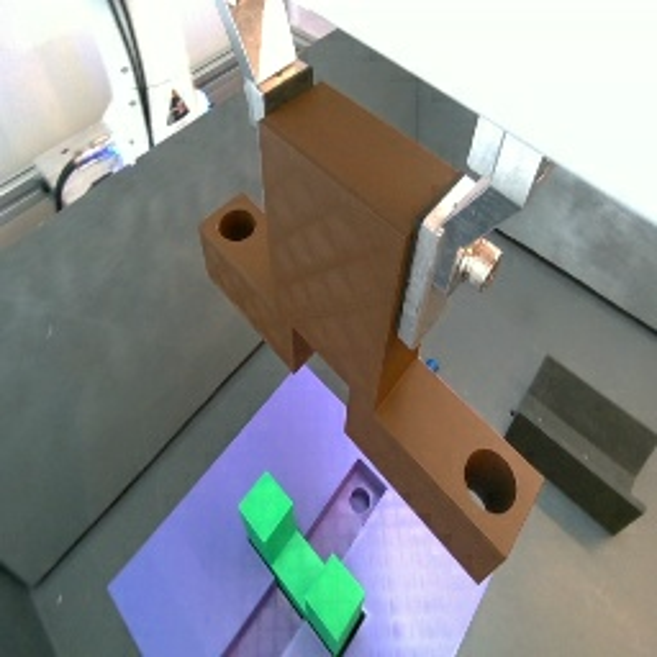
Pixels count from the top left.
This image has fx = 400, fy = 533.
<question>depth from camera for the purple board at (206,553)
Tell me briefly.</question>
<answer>Its depth is about 339 mm.</answer>
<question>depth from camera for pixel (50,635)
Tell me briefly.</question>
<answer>Its depth is about 359 mm.</answer>
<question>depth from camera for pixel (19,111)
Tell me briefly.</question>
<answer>Its depth is about 662 mm.</answer>
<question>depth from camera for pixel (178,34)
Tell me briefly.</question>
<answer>Its depth is about 541 mm.</answer>
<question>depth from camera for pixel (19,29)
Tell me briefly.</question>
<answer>Its depth is about 617 mm.</answer>
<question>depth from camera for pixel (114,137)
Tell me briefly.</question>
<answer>Its depth is about 590 mm.</answer>
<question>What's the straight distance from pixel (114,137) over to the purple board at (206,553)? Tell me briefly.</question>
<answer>Approximately 484 mm.</answer>
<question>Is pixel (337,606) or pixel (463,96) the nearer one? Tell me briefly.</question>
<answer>Should be pixel (463,96).</answer>
